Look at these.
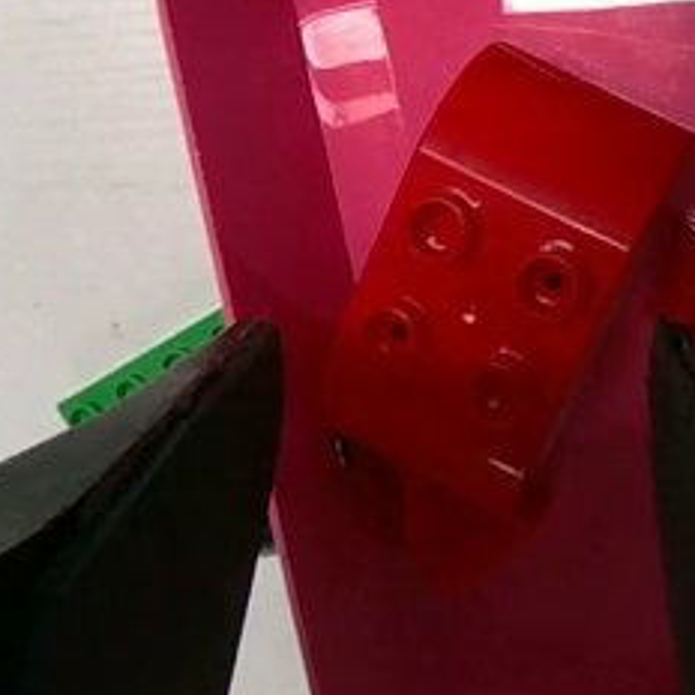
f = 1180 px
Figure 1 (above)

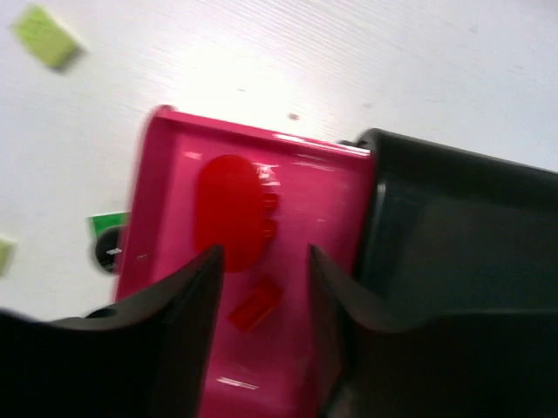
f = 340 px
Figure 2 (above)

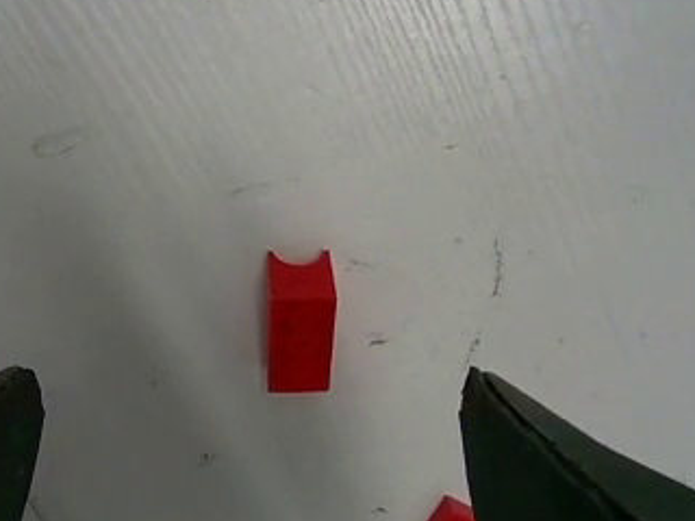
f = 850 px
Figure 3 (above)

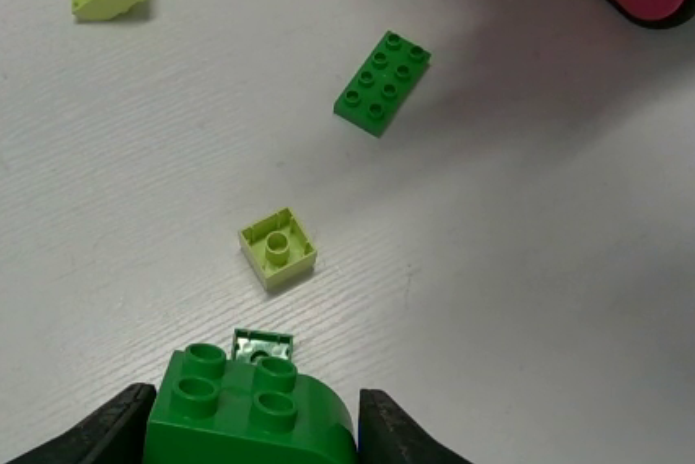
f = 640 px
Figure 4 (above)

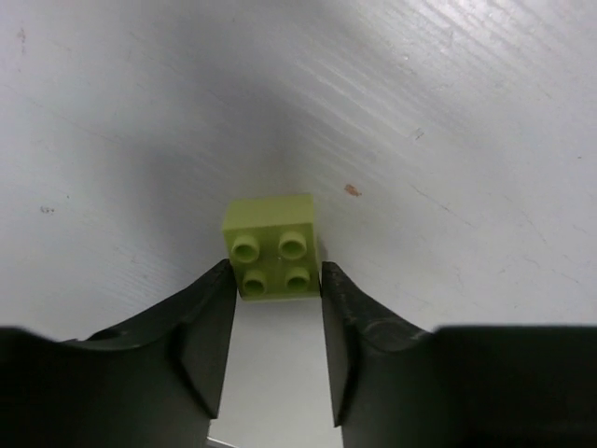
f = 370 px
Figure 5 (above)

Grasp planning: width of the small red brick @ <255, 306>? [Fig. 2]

0.017 m

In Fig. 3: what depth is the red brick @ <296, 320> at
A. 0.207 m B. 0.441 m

A.

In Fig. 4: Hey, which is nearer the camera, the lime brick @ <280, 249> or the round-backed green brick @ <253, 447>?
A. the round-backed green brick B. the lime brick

A.

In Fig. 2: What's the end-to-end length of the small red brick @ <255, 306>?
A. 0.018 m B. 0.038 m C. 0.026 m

B.

